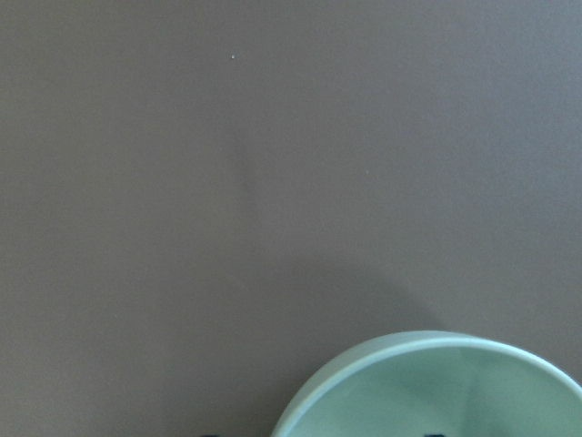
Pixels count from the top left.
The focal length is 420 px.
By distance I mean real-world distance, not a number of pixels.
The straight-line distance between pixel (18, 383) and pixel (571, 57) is 29.6 centimetres.
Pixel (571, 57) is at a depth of 19.5 centimetres.
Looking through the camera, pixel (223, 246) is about 19.3 centimetres away.
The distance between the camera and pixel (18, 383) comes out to 19.4 centimetres.
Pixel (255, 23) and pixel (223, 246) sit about 10.1 centimetres from each other.
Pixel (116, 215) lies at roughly 19.1 centimetres from the camera.
